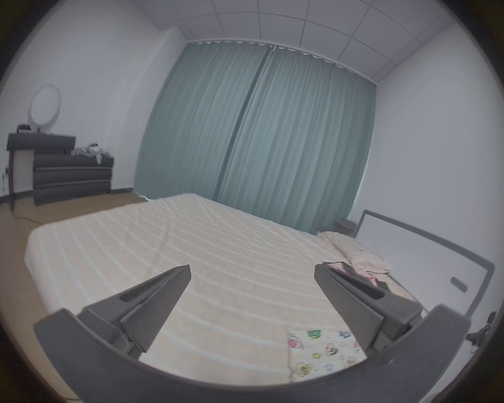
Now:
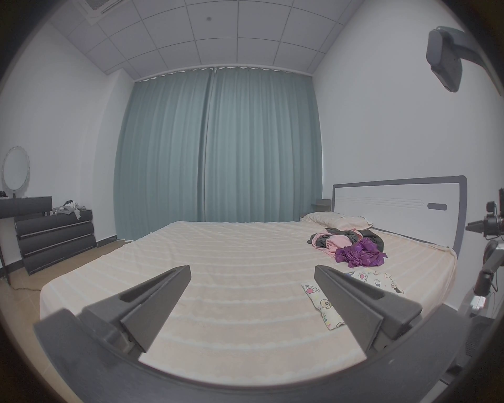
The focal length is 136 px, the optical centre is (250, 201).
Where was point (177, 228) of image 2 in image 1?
[188, 202]
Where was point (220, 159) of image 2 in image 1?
[255, 142]
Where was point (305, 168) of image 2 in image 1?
[342, 180]
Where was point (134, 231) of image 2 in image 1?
[150, 189]
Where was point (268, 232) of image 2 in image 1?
[278, 239]
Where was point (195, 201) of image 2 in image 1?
[216, 178]
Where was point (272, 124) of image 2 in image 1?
[321, 122]
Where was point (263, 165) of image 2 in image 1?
[298, 163]
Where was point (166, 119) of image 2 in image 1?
[210, 87]
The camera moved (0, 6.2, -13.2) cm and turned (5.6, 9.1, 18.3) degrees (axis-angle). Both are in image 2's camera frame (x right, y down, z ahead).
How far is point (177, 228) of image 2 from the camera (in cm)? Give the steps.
Match in image 1: (188, 202)
Lens distortion: too large to triangulate
Depth by eye ≈ 118.3 cm
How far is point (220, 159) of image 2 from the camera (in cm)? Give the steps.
Match in image 1: (255, 142)
Lens distortion: small
Without the rotation = (255, 142) rotated by (-5.6, -9.1, -18.3) degrees = (217, 161)
Disparity in x = 217 − 220 = -3 px, too small to triangulate
Depth by eye ≈ 174.8 cm
